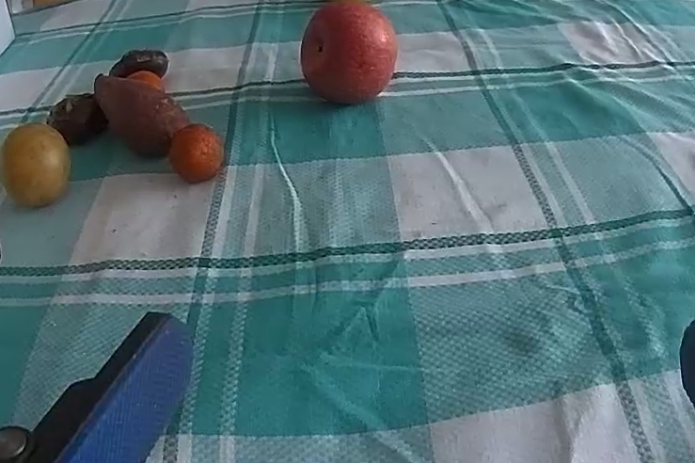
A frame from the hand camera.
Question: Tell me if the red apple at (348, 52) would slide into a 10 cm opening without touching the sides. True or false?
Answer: True.

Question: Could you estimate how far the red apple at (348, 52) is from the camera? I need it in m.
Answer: 0.352 m.

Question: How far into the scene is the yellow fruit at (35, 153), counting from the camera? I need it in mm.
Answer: 272 mm.

